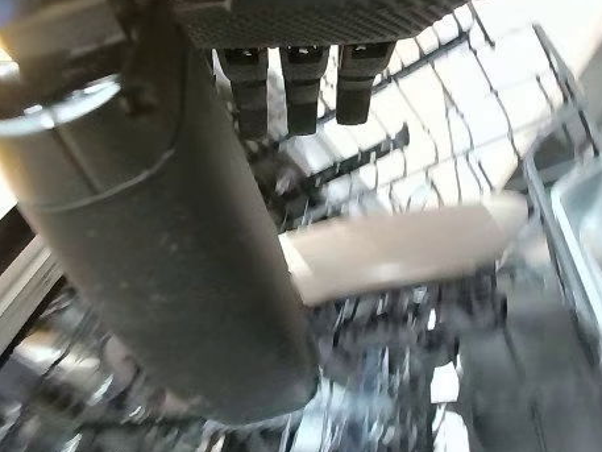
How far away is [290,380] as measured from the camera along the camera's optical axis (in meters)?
0.092

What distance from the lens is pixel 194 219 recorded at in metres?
0.059

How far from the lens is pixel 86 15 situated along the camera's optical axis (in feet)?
0.142

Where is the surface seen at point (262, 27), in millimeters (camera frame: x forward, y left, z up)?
(63, 6, 32)

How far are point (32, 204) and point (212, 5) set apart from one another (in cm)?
3.7

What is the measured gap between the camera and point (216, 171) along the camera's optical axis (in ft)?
0.195

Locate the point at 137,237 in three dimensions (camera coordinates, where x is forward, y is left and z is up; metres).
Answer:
(0.057, 0.024, -0.002)

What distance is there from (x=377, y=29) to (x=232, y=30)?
0.025 meters

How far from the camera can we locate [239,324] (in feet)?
0.247

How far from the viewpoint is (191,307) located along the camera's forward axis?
0.069 meters

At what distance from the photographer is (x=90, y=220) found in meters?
0.054

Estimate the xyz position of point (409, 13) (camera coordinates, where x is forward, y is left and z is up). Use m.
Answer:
(0.064, -0.017, 0.034)

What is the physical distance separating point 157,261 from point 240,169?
2.0 cm

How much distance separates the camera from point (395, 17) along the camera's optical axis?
0.212 ft

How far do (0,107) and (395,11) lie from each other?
0.057 meters

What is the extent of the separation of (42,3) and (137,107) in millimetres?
15

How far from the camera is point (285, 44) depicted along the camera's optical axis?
0.231 ft
